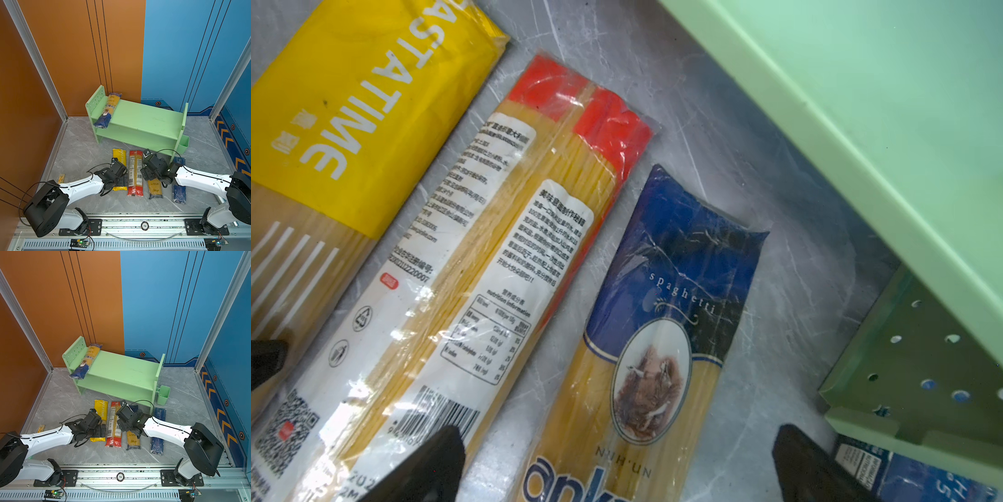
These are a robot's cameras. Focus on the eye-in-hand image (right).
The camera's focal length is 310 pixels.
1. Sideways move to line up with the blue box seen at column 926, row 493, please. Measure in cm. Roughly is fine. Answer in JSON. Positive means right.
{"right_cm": 15}
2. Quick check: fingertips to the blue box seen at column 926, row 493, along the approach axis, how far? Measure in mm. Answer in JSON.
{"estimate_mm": 25}
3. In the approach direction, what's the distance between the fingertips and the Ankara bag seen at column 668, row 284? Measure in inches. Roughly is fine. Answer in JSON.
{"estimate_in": 3}
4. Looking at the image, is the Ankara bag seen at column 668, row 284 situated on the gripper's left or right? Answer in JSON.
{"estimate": "right"}
